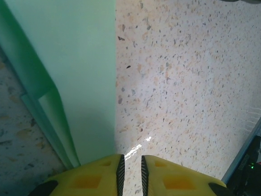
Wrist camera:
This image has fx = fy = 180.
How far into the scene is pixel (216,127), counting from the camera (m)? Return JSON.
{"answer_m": 0.199}
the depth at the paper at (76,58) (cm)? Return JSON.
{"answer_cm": 7.0}
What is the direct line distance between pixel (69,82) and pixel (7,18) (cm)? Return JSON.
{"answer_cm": 2.8}
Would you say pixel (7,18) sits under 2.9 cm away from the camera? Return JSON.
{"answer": false}
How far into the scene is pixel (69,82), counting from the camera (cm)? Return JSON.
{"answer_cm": 7.0}
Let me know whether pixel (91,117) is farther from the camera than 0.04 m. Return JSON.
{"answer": true}
